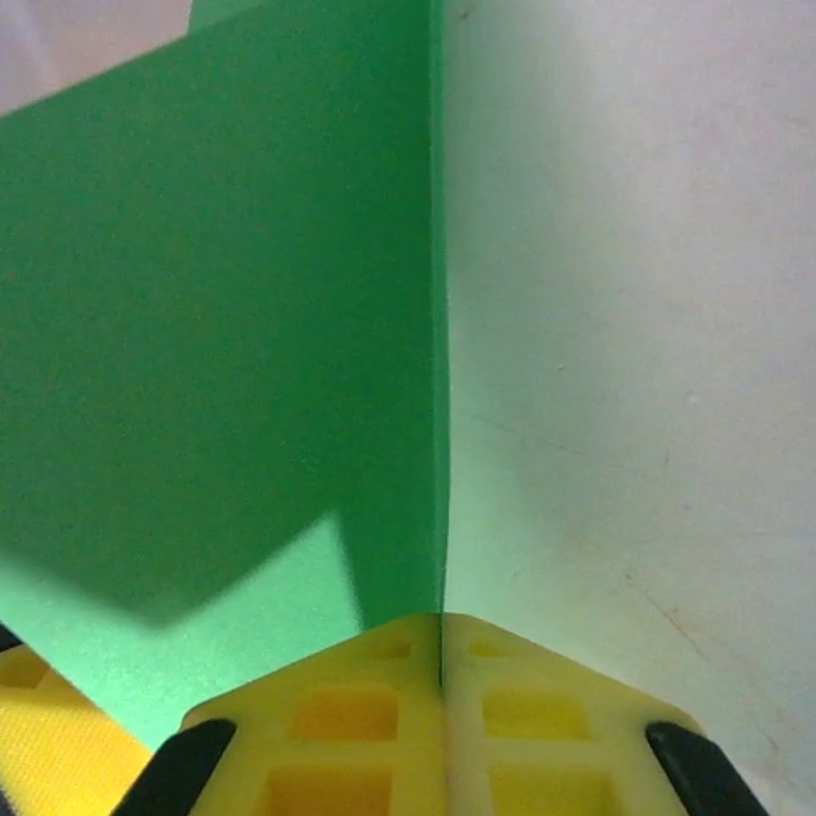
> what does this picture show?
a close-up from a gripper camera of yellow fingers at the edge of a flat green sheet or panel, next to a scuffed whitish surface.
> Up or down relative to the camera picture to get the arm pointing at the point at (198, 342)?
up
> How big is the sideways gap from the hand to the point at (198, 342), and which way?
left 3.4 cm
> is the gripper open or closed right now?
it's closed, with the two fingers pressed together.
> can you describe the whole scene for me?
a smooth green sheet or panel fills most of the left side, with a shadow falling across it and a brighter lit patch near the bottom. the right side is a pale, whitish surface with some scuffs and faint scratches. yellow gripper fingers with cutouts poke in from the bottom, and there's another yellow textured thing in the lower left corner.
